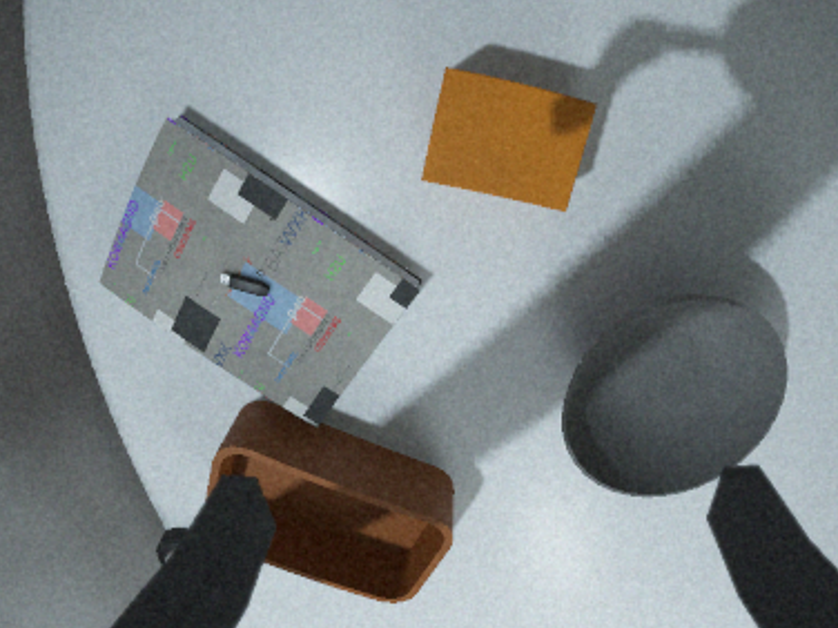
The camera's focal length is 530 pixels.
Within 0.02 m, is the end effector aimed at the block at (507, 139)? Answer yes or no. No
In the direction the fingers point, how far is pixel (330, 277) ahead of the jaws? 0.241 m
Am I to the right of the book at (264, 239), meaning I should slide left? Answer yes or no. Yes
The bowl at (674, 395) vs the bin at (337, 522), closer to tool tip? The bowl
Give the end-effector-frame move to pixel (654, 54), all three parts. 0.106 m to the right, then 0.099 m up, then 0.265 m forward
